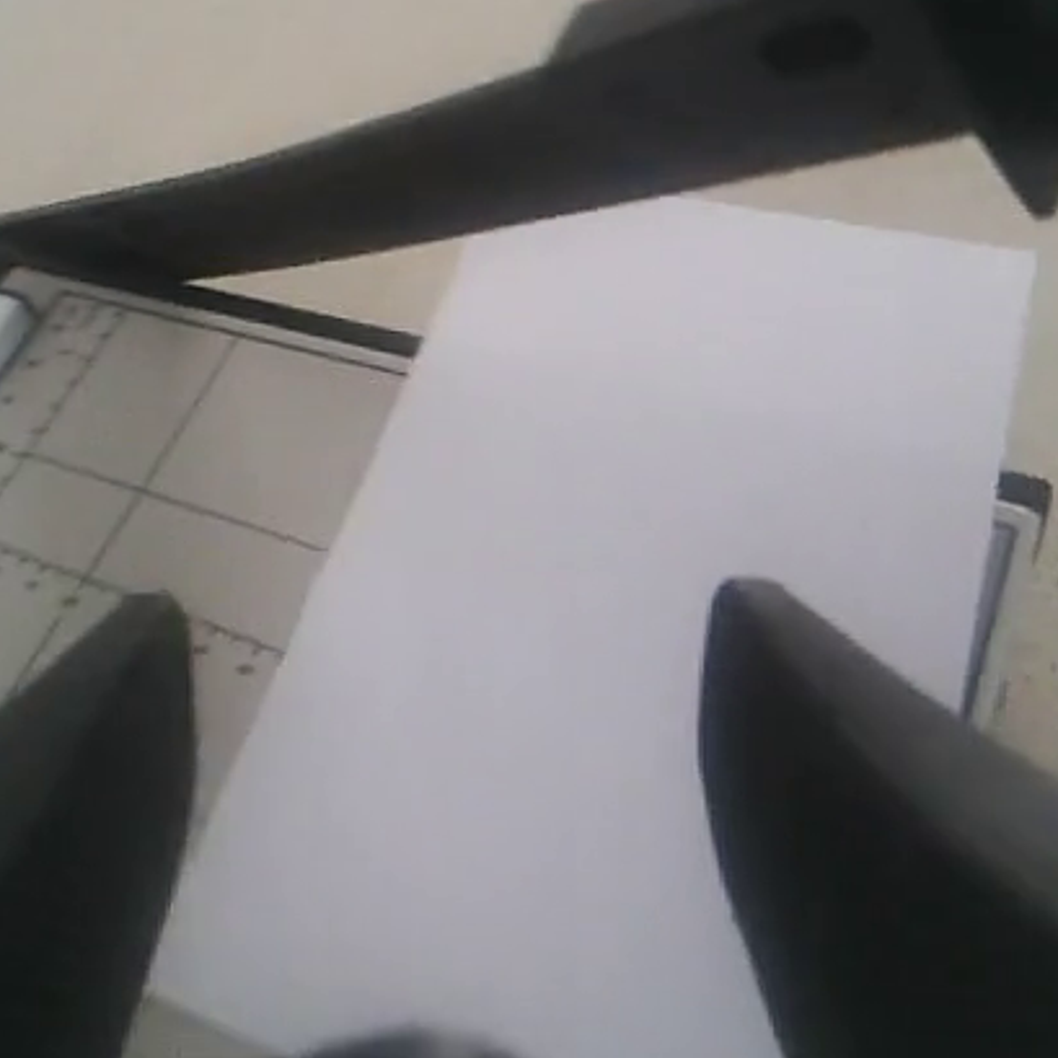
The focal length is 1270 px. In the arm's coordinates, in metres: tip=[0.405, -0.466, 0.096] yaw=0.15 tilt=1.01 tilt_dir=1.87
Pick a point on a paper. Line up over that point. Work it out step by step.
Paper: at (668, 397)
Where the gripper would land: (589, 935)
Error right in the picture ≈ 0.021 m
Error up in the picture ≈ 0.092 m
Picture right, in the arm's axes = (cos(yaw), sin(yaw)) = (cos(0.15), sin(0.15)) = (0.989, 0.149)
Picture up, in the arm's axes = (-sin(yaw), cos(yaw)) = (-0.149, 0.989)
Move = error right × picture right + error up × picture up = 0.021 × (0.989, 0.149) + 0.092 × (-0.149, 0.989) = (0.007, 0.094) m
Target = tip + move = (0.405, -0.466) + (0.007, 0.094) = (0.412, -0.372) m
Distance to move = √(0.007² + 0.094²) = 0.094 m
Lined up already (within 0.02 m)? 0.094 ≥ 0.02, so no
